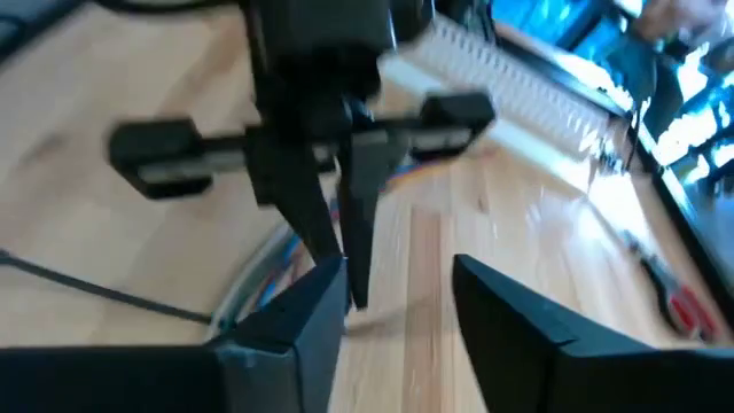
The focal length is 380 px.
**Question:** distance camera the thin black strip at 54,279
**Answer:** From where the picture was taken, the thin black strip at 54,279 is about 0.199 m away.

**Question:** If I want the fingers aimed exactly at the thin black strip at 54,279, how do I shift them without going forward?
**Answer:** Depth aside, aligning with the thin black strip at 54,279 needs a move of 0.180 m to the left and 0.050 m down.

